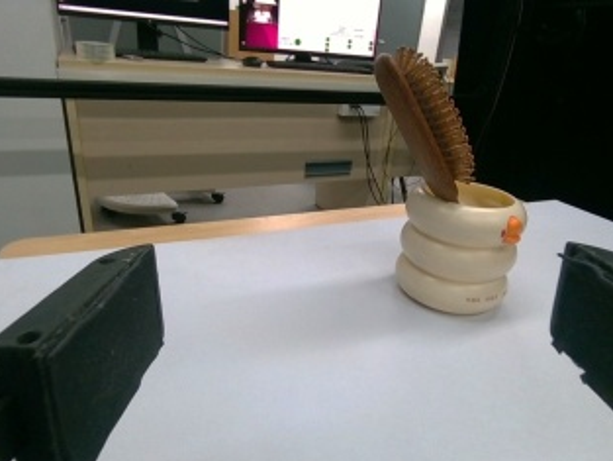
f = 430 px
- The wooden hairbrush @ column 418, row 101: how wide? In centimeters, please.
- 4.1 centimeters
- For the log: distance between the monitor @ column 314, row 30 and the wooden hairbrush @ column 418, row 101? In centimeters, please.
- 163.8 centimeters
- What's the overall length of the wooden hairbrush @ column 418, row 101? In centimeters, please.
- 10.9 centimeters
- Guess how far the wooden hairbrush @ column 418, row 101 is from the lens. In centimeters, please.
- 31.7 centimeters
